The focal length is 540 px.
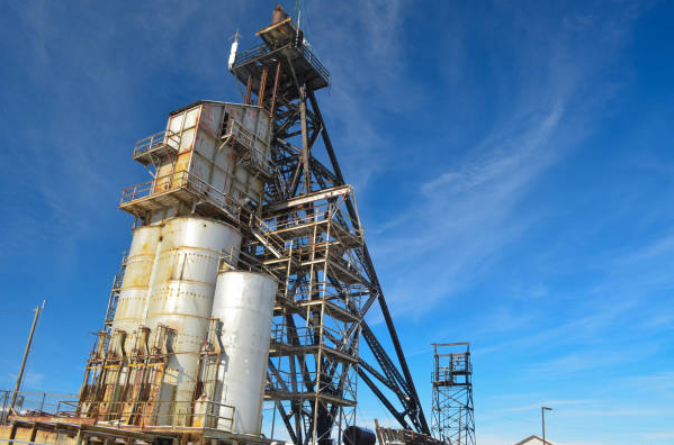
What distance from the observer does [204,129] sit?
31.8 meters

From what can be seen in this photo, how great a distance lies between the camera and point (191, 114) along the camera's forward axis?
106 ft

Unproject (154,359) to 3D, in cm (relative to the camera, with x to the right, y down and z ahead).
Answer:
(-837, 628, 2498)

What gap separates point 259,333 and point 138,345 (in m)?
5.95

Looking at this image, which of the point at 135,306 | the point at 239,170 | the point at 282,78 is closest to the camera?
the point at 135,306

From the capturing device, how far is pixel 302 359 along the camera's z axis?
102 feet

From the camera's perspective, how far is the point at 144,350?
2569 cm

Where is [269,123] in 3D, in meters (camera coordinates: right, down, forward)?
(-4.62, -6.80, 37.19)

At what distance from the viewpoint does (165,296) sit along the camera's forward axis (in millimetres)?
26834

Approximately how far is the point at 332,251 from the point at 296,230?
8.31 feet

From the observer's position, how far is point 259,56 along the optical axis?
40.1 metres

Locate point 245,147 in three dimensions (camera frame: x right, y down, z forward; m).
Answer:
(-5.69, -4.67, 33.93)

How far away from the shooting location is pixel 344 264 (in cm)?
3351

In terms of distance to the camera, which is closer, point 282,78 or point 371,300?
point 371,300

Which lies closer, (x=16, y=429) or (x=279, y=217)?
(x=16, y=429)

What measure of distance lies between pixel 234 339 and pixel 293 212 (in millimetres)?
11597

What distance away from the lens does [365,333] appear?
38332 mm

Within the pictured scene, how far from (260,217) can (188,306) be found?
32.9 ft

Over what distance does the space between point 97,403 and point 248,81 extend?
25.4 meters

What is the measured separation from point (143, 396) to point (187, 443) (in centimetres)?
407

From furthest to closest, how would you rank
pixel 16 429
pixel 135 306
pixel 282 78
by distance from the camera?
1. pixel 282 78
2. pixel 135 306
3. pixel 16 429

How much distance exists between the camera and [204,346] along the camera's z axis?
2505 cm

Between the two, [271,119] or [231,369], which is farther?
[271,119]
